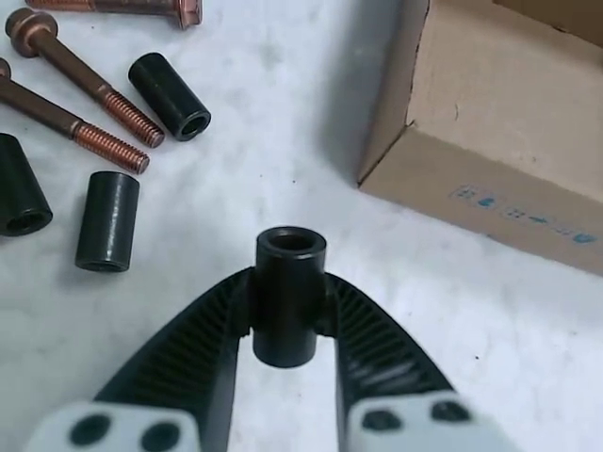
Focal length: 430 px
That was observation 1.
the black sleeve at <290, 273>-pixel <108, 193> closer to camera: black sleeve at <290, 273>
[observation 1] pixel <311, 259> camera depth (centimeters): 11
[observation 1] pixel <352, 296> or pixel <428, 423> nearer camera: pixel <428, 423>
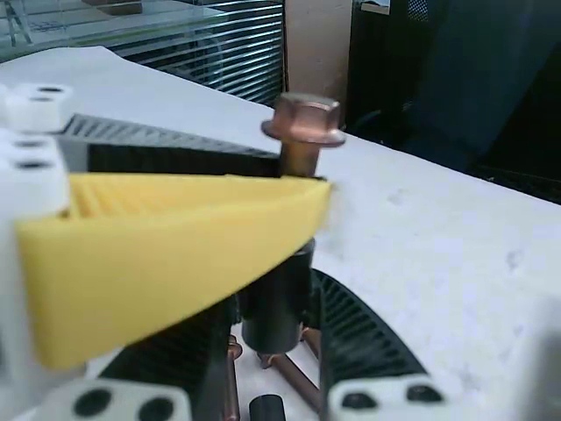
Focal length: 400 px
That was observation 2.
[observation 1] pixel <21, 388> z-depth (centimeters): 13
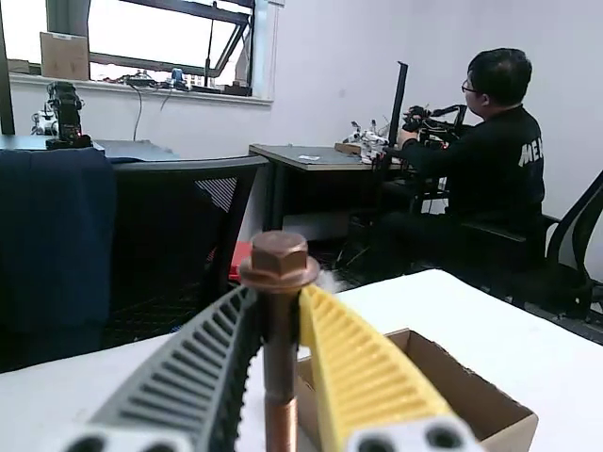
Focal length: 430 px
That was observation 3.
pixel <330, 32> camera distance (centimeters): 185
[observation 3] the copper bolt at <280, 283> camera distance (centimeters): 11
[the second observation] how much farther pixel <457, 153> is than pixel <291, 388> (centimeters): 19
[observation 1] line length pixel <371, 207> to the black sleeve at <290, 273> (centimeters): 7
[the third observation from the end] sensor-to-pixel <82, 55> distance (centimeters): 18
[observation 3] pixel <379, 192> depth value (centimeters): 180
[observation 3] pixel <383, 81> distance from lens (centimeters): 212
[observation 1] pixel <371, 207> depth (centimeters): 17
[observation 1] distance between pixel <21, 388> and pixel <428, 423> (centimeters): 13
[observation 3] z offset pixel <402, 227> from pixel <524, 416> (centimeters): 121
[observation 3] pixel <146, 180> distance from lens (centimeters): 42
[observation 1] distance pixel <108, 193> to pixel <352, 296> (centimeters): 9
